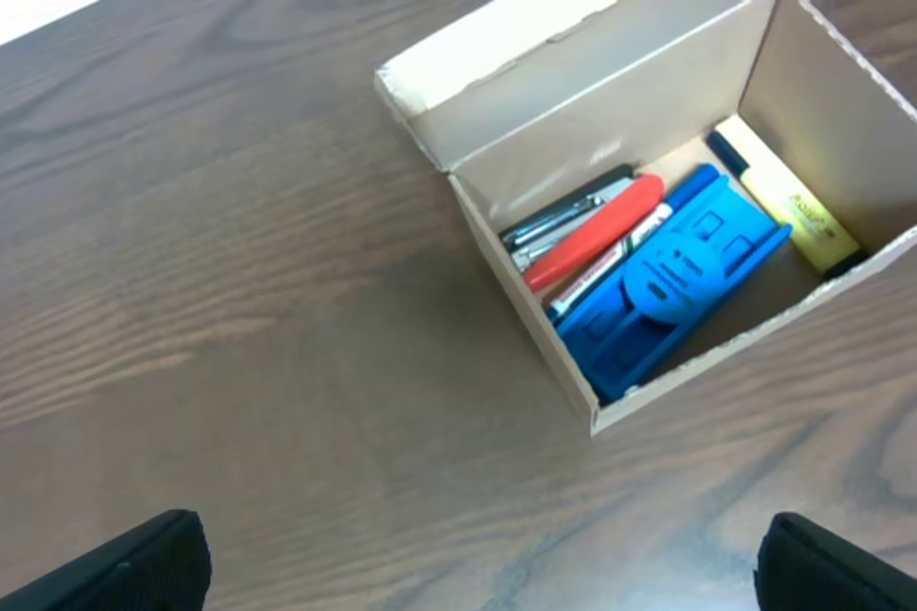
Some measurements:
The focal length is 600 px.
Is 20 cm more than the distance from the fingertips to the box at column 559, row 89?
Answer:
nope
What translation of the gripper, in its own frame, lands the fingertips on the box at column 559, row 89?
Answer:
right 4.0 cm; up 5.1 cm; forward 24.0 cm
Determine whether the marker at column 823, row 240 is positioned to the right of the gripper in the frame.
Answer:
yep
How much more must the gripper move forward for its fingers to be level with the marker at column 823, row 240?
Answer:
25.7 cm
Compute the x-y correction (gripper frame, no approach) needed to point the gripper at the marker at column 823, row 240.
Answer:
right 19.7 cm; down 3.0 cm
